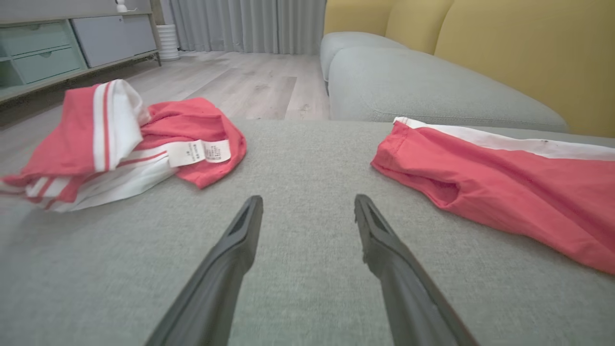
How far off is pixel (304, 170) from whoever took this picture (centimeters)?
Depth: 25 cm.

From where this photo was taken, how far away is pixel (298, 108) (centimeters)?
About 152 cm from the camera.

Range to pixel (134, 170) (centimeters)?
23 cm, roughly.

Give me the range from the camera to pixel (135, 26). Answer in centimeters.
Its depth is about 201 cm.

the depth at pixel (95, 331) (centimeters)?
It's 13 cm away.

Which is closer: pixel (542, 30), pixel (451, 43)?
Closer: pixel (542, 30)

Based on this photo, what's the distance between pixel (542, 30) and pixel (95, 331) (centimeters)?
It's about 119 cm.

